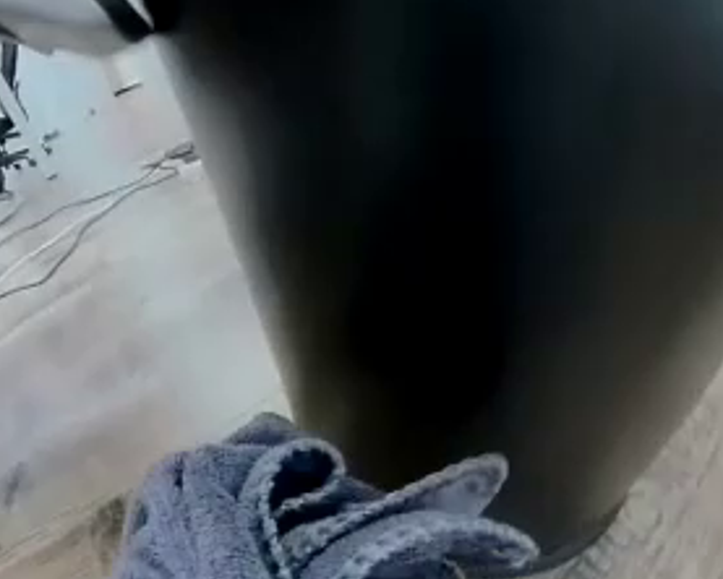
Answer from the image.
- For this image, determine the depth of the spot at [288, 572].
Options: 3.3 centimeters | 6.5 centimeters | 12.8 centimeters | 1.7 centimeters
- 6.5 centimeters
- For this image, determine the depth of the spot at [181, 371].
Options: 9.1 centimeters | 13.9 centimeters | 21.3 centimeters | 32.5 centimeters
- 32.5 centimeters
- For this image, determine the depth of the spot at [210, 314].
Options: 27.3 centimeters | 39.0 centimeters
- 39.0 centimeters
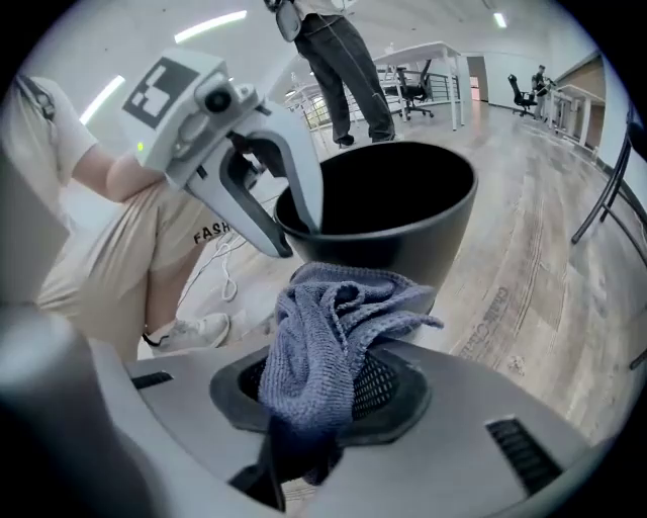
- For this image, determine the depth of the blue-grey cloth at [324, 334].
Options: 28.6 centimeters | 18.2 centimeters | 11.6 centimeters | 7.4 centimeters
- 7.4 centimeters
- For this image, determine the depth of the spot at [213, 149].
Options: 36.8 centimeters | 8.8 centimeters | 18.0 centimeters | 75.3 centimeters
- 8.8 centimeters
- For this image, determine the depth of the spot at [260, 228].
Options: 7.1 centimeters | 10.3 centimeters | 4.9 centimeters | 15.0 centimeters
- 10.3 centimeters
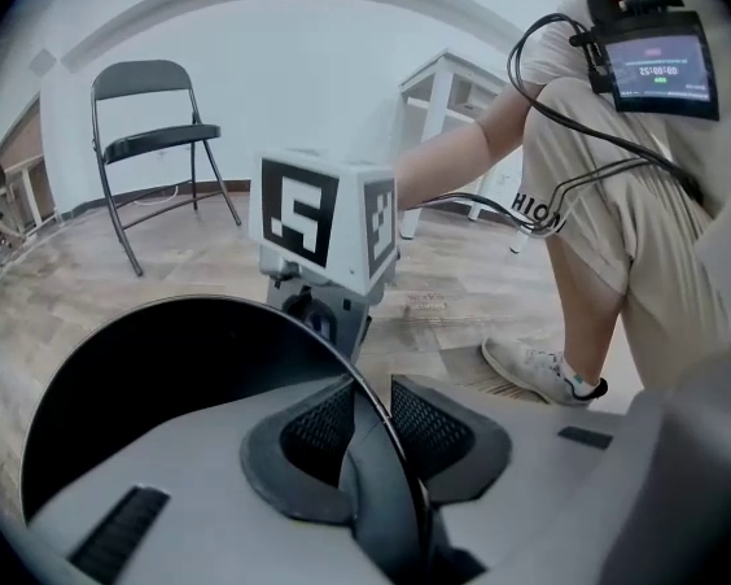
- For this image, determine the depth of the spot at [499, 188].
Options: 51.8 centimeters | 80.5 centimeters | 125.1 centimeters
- 125.1 centimeters
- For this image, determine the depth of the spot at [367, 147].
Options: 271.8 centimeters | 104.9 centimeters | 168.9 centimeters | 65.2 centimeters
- 104.9 centimeters
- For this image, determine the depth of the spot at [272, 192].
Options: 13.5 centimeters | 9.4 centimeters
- 9.4 centimeters
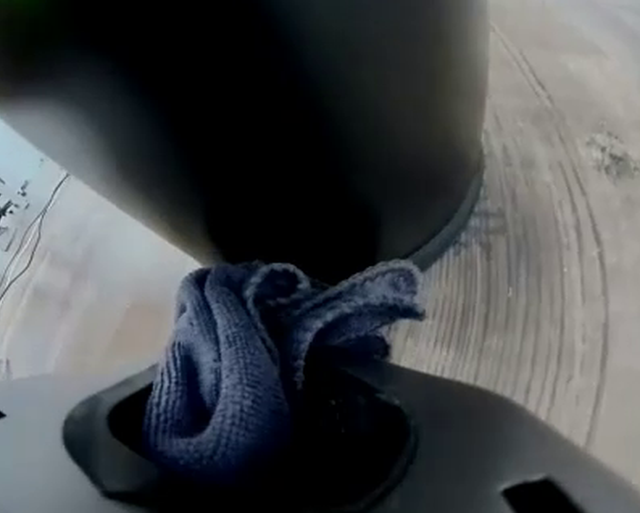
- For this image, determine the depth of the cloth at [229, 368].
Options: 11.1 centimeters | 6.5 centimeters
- 6.5 centimeters
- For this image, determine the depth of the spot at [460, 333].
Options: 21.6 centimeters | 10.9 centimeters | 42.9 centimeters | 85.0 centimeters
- 10.9 centimeters
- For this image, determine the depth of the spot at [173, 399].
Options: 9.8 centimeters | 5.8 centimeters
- 5.8 centimeters
